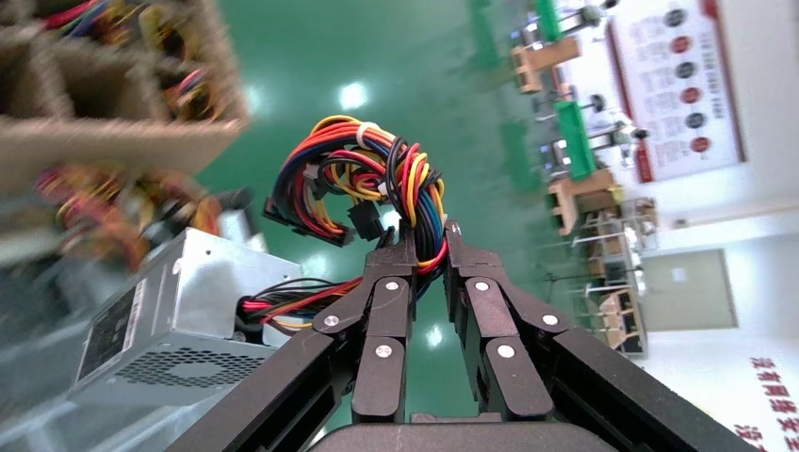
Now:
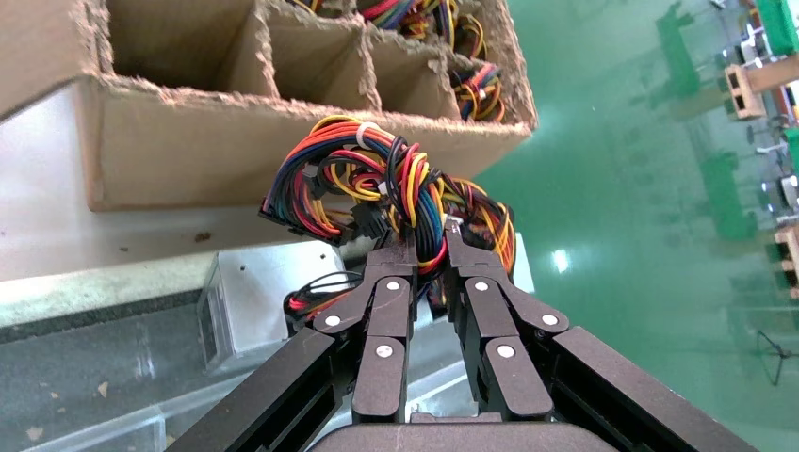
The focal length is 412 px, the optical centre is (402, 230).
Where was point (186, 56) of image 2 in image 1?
out of view
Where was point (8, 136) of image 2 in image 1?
out of view
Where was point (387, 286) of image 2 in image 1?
on the gripper
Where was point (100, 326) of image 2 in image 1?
out of view
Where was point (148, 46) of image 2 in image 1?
out of view
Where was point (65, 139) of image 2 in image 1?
out of view
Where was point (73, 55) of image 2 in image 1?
out of view
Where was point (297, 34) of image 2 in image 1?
out of view
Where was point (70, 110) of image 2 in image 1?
out of view
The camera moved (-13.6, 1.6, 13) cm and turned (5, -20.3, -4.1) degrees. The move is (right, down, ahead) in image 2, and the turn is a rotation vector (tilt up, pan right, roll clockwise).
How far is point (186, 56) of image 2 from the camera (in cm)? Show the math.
In image 1: out of view, so can't triangulate
Estimated depth ≈ 32.3 cm
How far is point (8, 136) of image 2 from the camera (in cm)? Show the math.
In image 1: out of view, so can't triangulate
Estimated depth ≈ 37.8 cm
